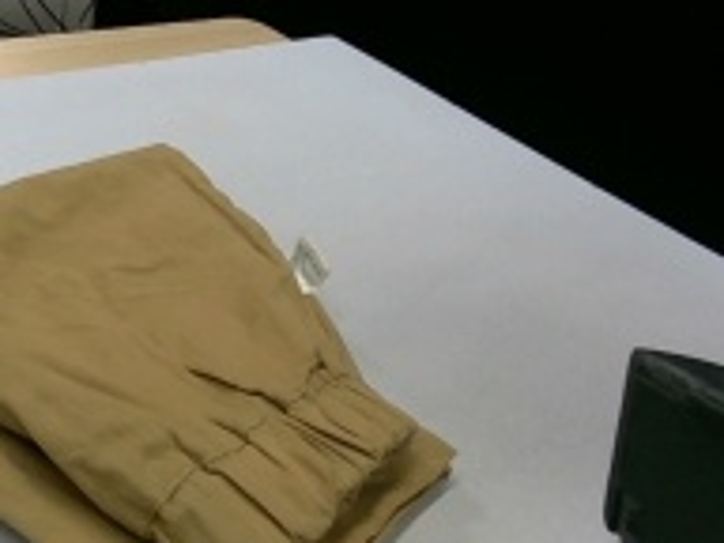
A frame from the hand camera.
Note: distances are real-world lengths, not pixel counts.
**I want to know how far the spot at pixel (665,375) is from the spot at pixel (352,167). Answer in a sentence.**
In the real scene, the spot at pixel (665,375) and the spot at pixel (352,167) are separated by 17.6 in, point to point.

**What's the as-the-crow-flies distance from the spot at pixel (262,133) to the spot at pixel (446,431)? Answer in a sentence.**
A string stretched from the spot at pixel (262,133) to the spot at pixel (446,431) would measure 10.0 in.

**camera to the spot at pixel (446,431) longer than camera to the spot at pixel (439,201)? True or false?**
False

**Work out how far the spot at pixel (32,348) is from the camera's viewpoint. Answer in a sentence.**
The camera's distance to the spot at pixel (32,348) comes out to 11.1 in.

**closer to camera: the spot at pixel (465,333) or the spot at pixel (352,167)? Answer in a sentence.**
Of the two, the spot at pixel (465,333) and the spot at pixel (352,167), the one nearest the camera is the spot at pixel (465,333).

